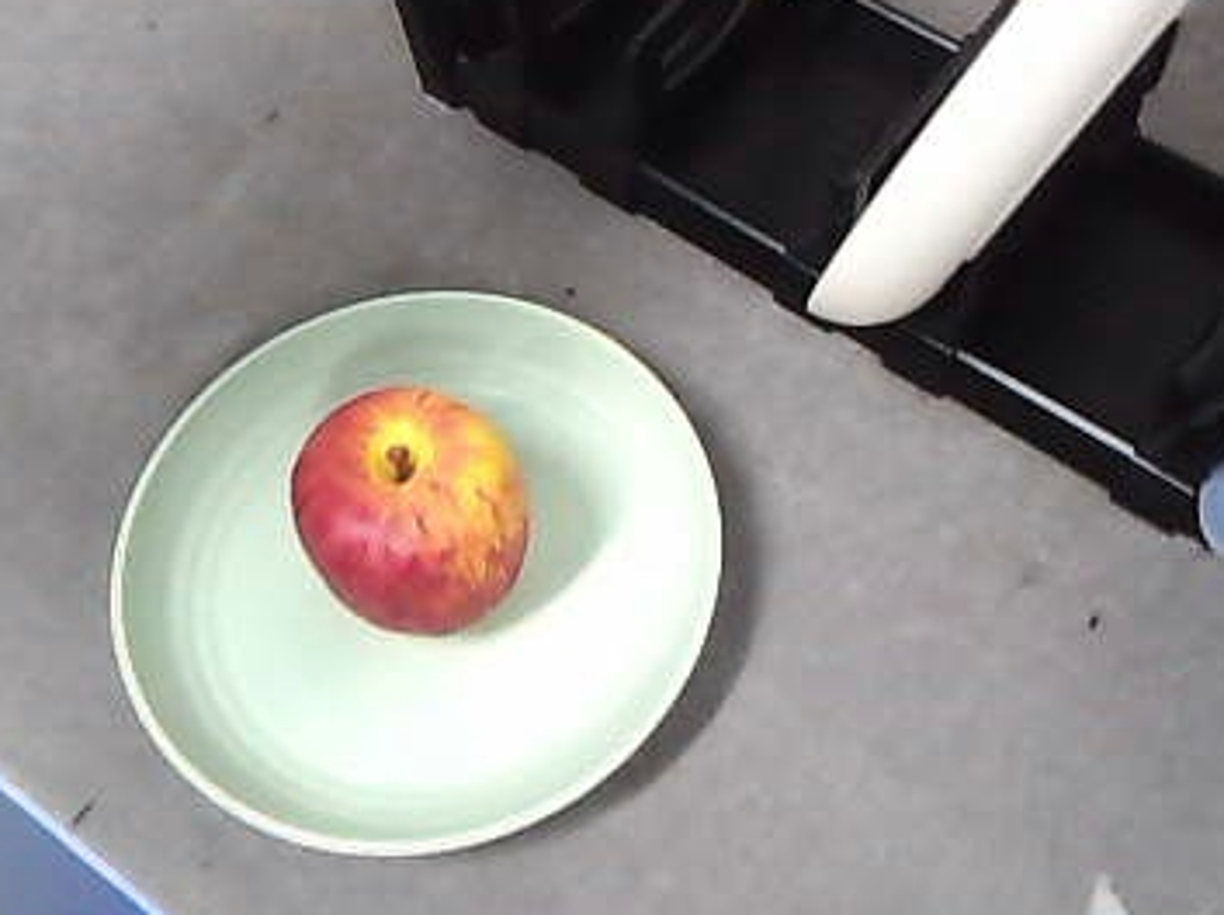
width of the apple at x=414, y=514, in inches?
2.9 in

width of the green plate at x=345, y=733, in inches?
7.7 in

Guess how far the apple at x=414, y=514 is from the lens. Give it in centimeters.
45.7 cm

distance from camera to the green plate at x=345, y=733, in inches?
19.8 in

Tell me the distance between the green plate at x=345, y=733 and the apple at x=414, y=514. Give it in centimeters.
8.5 cm

